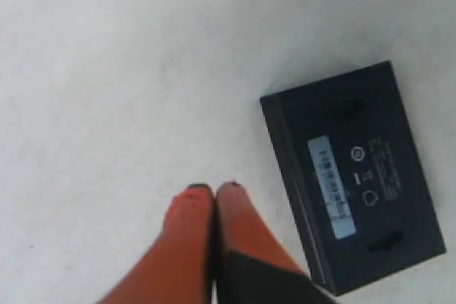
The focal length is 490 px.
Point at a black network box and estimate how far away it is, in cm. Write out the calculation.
Position in the image: (360, 199)
Edge pixels: (324, 81), (383, 276)
Apparent span = √((383 − 324)² + (276 − 81)²) = 204 px
Real span ≈ 8.0 cm
Distance = focal length × real span / apparent span = 490 × 8.0 / 204 = 19.2 cm
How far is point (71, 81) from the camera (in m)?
0.194
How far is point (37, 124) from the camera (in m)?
0.190
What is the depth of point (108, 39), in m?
0.199
